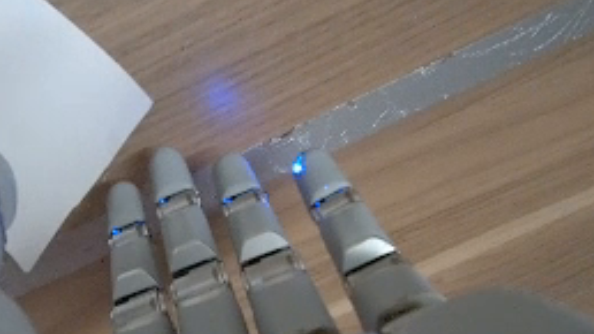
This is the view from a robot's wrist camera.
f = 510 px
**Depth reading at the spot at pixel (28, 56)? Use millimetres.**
161

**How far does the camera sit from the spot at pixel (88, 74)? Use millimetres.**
171

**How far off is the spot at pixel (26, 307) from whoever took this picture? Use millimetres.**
196

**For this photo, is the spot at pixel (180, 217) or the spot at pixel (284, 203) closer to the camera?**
spot at pixel (180, 217)

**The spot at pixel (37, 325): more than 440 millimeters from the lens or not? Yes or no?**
No

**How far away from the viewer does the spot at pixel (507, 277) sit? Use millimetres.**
344

